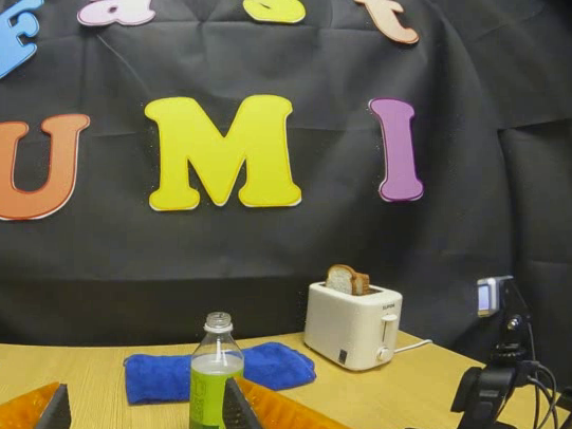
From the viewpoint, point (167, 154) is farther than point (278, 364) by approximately 4.3in.
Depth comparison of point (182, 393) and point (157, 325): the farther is point (157, 325).
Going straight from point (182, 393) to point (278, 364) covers 7.3in.
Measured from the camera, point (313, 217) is 29.4in away.
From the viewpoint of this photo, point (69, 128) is 23.6in away.
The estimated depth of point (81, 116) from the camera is 24.1in.
